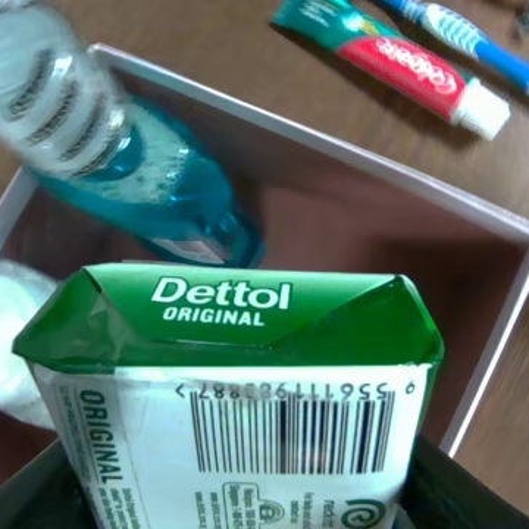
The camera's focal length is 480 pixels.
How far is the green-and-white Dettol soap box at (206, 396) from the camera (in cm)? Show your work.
Actual size: about 4.6 cm
Edges: (43, 396), (428, 396)
Apparent size = 428 - 43 = 385 px
Depth = focal length * actual size / apparent size = 480 * 4.6 / 385 = 5.7 cm
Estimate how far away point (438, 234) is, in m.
0.203
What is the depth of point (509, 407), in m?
0.232
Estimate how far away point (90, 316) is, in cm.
6.2
